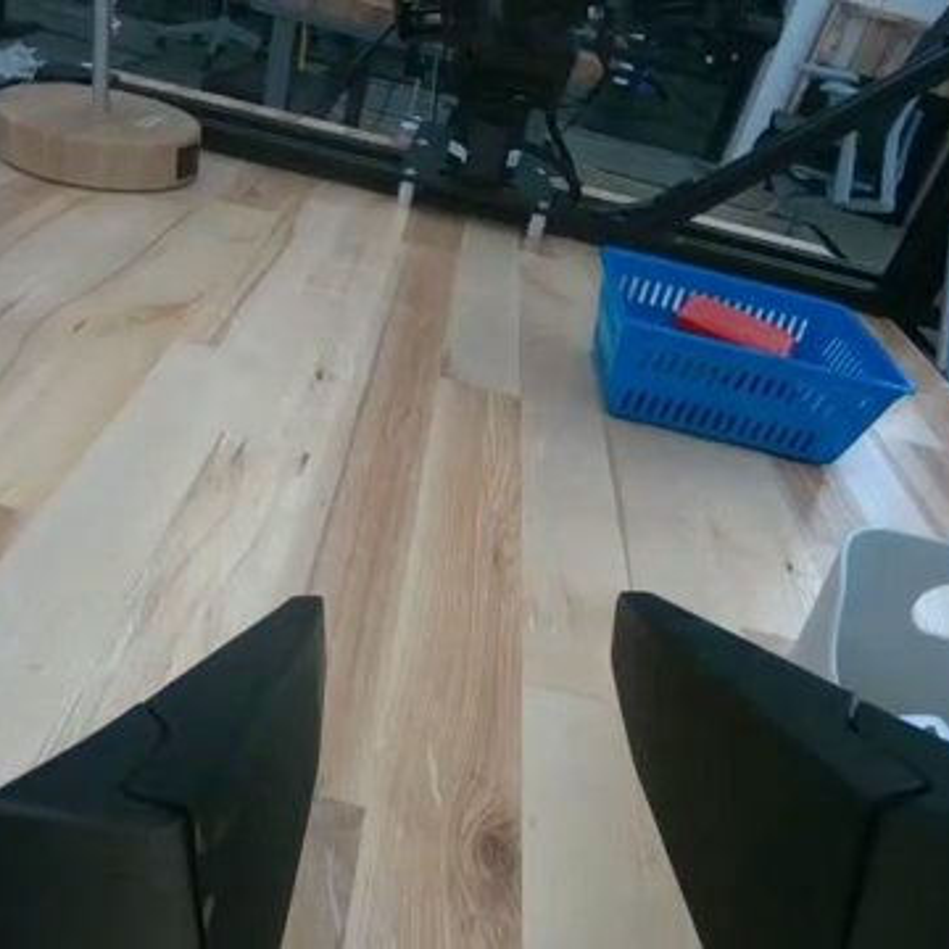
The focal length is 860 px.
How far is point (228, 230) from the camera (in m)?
0.561
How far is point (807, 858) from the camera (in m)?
0.065
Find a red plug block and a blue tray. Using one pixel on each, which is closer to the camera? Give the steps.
Red plug block: at (710, 317), depth ≈ 51.7 cm
Blue tray: at (794, 407), depth ≈ 44.2 cm
Comparison: 44.2 < 51.7
Closer to the camera: blue tray
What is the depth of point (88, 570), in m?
0.287
